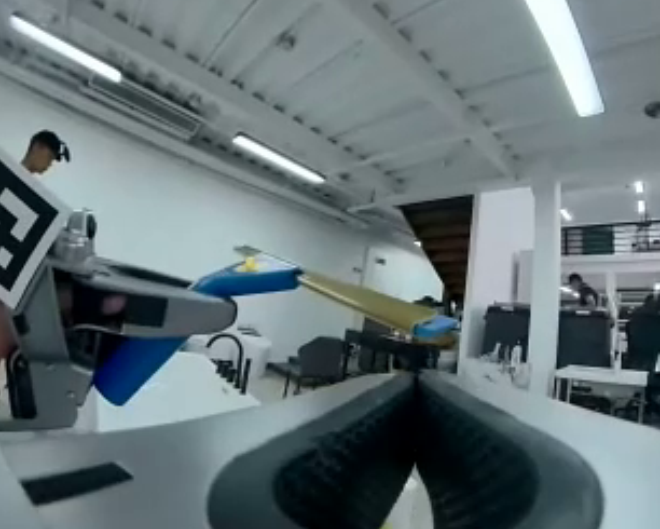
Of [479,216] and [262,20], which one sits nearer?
[262,20]

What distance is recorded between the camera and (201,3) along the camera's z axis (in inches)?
80.94

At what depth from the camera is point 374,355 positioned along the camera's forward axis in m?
4.55

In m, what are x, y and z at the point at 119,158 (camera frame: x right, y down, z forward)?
(-2.717, -1.219, 3.870)

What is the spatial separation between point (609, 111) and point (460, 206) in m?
2.52

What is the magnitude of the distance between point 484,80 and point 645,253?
24.145 feet

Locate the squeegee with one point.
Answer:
(313,288)

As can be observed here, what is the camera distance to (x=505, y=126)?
2550mm

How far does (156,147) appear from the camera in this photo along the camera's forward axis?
162.24 inches

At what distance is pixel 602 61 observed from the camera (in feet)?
4.95

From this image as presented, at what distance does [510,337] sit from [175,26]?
14.360 ft

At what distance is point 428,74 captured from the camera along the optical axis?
2148 millimetres

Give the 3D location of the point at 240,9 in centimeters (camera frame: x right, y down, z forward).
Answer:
(-77.8, -184.9, 205.9)

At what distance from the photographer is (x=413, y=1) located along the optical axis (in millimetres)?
1632

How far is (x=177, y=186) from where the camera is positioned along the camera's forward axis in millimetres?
4349

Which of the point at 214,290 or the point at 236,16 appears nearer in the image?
the point at 214,290

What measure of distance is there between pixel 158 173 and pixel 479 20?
414.9 cm
